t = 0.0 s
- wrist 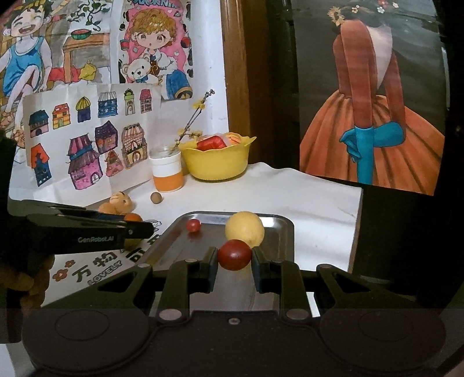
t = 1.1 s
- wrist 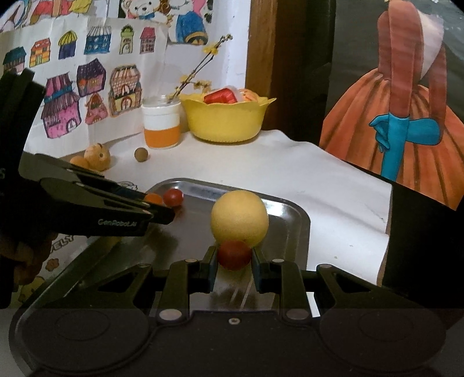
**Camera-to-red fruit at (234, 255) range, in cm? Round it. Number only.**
13

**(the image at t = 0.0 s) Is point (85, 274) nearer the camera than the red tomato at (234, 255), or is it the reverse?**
red tomato at (234, 255)

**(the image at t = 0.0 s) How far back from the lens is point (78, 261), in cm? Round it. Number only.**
29

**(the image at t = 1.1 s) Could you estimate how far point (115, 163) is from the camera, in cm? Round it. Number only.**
37

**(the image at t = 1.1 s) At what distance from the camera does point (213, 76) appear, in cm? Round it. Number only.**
53

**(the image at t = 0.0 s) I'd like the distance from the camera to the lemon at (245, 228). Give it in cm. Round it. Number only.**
29

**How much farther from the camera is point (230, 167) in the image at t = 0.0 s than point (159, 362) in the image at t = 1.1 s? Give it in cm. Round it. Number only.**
51

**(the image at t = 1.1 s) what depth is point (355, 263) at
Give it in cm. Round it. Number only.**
20

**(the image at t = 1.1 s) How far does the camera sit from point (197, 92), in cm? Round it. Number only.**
43

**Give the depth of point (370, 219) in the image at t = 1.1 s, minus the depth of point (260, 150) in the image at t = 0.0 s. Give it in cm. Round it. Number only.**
-47

